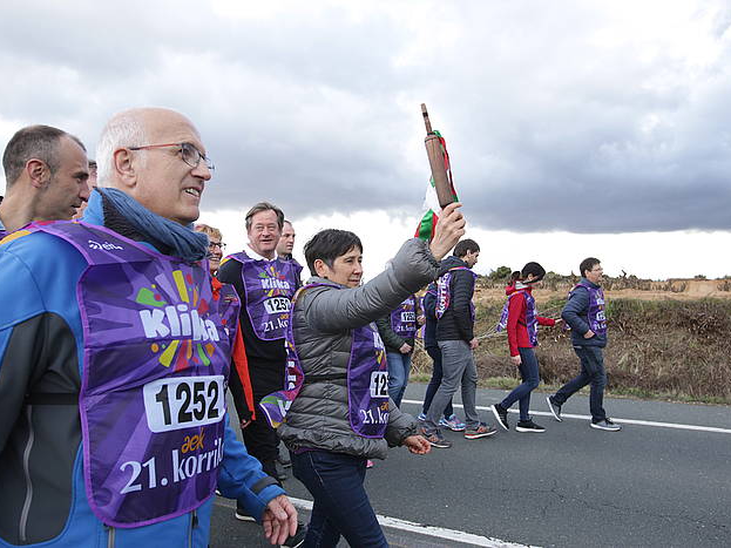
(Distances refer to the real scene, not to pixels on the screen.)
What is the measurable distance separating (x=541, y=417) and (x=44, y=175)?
653 centimetres

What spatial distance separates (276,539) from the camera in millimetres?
1867

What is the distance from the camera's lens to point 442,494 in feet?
15.4

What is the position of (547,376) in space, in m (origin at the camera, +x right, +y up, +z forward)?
(3.55, -1.99, 10.72)

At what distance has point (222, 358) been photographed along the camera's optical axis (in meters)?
1.70

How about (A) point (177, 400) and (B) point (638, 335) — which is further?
(B) point (638, 335)

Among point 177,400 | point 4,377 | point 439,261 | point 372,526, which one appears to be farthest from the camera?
point 372,526

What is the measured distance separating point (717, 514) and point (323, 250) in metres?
3.76

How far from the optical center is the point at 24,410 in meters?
1.30

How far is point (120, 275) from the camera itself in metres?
1.41

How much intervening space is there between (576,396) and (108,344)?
28.1ft

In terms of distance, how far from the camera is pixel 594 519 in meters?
4.15

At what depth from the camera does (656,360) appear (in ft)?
39.4

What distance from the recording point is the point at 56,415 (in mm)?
1286

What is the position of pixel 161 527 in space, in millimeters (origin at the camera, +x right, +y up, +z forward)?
(-516, -640, 1389)

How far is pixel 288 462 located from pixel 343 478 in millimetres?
3109

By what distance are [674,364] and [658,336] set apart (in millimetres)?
2138

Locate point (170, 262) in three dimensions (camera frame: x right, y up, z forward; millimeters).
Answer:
(-557, 33, 1572)

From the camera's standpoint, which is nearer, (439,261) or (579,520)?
(439,261)

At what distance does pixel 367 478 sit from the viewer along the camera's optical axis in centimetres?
518

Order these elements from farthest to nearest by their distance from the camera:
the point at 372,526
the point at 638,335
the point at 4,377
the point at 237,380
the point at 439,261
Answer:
the point at 638,335
the point at 237,380
the point at 372,526
the point at 439,261
the point at 4,377

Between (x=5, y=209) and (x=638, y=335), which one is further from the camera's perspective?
(x=638, y=335)

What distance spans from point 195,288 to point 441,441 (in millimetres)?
4899
